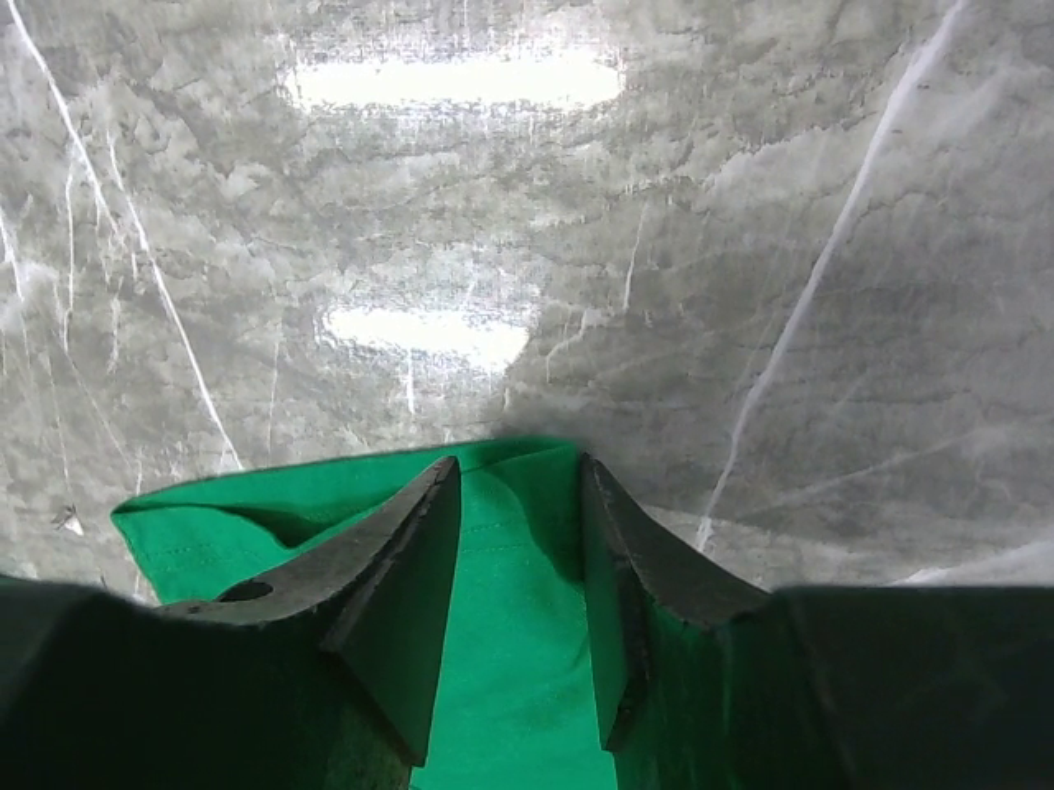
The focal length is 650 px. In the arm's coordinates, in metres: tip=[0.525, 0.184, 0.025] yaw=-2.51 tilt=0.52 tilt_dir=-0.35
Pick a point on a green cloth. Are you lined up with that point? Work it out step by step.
Green cloth: at (514, 728)
Spot straight below the gripper: (521, 466)
Error right in the picture ≈ -0.004 m
Error up in the picture ≈ -0.090 m
Picture right, in the arm's axes = (cos(yaw), sin(yaw)) = (cos(-2.51), sin(-2.51)) = (-0.807, -0.590)
Picture up, in the arm's axes = (-sin(yaw), cos(yaw)) = (0.590, -0.807)
Move = error right × picture right + error up × picture up = -0.004 × (-0.807, -0.590) + (-0.090) × (0.590, -0.807) = (-0.050, 0.075) m
Goal = tip + move = (0.525, 0.184) + (-0.050, 0.075) = (0.475, 0.259) m
Distance to move = √((-0.050)² + 0.075²) = 0.090 m
Lined up (within 0.02 m)? 0.090 ≥ 0.02, so no
